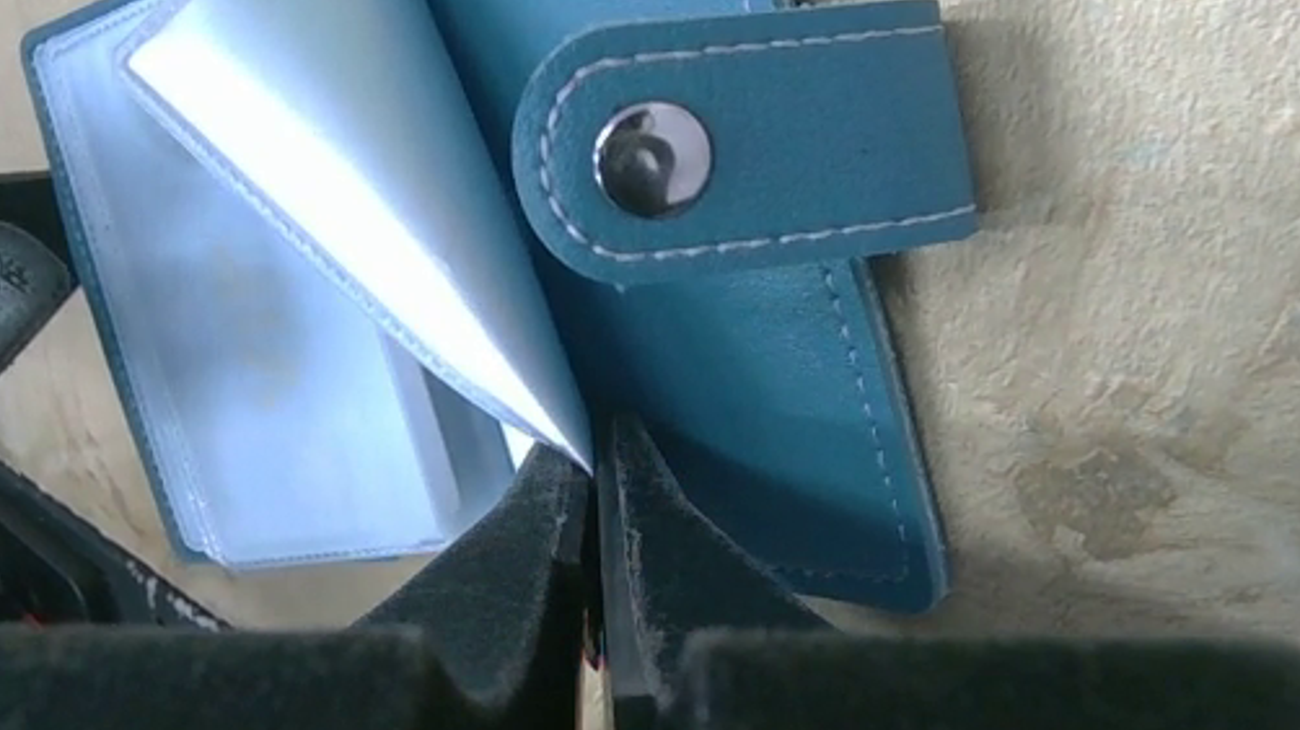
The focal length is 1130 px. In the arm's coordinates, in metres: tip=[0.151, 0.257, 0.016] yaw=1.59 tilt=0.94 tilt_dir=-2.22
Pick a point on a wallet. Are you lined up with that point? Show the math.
Wallet: at (573, 192)
Where the gripper would land, going straight down: (642, 416)
Offset right in the image ≈ 0.032 m (measured in the arm's xy plane; from this camera angle, the point appears left of the landing spot)
Offset up in the image ≈ 0.044 m
Image right, in the arm's axes = (cos(yaw), sin(yaw)) = (cos(1.59), sin(1.59)) = (-0.019, 1.000)
Image up, in the arm's axes = (-sin(yaw), cos(yaw)) = (-1.000, -0.019)
Move = offset right × image right + offset up × image up = 0.032 × (-0.019, 1.000) + 0.044 × (-1.000, -0.019) = (-0.045, 0.031) m
Goal = tip + move = (0.151, 0.257) + (-0.045, 0.031) = (0.106, 0.288) m
Length of the move = √((-0.045)² + 0.031²) = 0.055 m
Lined up (within 0.02 m)? 0.055 ≥ 0.02, so no
